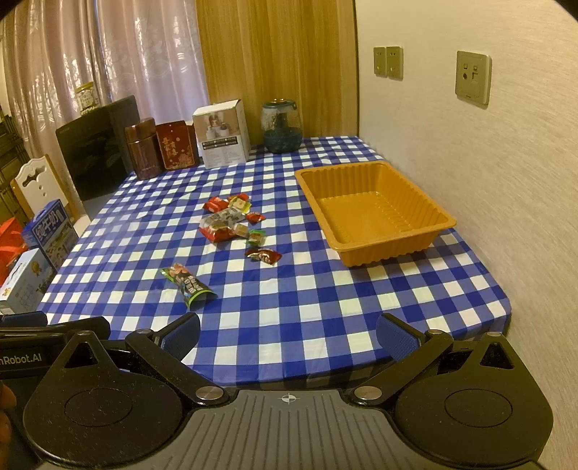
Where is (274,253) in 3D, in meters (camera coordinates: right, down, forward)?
(-0.022, 0.006, 0.447)

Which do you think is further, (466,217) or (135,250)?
(135,250)

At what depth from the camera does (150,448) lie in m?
0.036

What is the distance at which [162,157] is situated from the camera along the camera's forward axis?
31.52 inches

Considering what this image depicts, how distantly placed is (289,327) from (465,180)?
1.295 feet

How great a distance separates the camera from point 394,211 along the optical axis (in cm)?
51.8

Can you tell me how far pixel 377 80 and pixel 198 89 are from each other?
1234mm

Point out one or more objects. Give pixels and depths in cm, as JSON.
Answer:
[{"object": "orange plastic tray", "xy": [375, 249], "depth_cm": 37.7}]

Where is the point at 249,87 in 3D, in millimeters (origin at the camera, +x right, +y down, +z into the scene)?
(-124, -533, 766)

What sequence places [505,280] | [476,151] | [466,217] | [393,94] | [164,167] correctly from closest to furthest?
[505,280] < [476,151] < [466,217] < [393,94] < [164,167]

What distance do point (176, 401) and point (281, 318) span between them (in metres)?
0.305

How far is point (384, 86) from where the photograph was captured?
2.036 feet

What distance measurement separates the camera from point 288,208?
56.5cm

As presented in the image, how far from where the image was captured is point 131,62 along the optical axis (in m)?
1.218

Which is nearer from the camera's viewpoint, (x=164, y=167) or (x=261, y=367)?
(x=261, y=367)

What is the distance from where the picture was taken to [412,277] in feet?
1.244

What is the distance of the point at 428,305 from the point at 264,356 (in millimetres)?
230

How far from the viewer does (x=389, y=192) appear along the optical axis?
54.1 centimetres
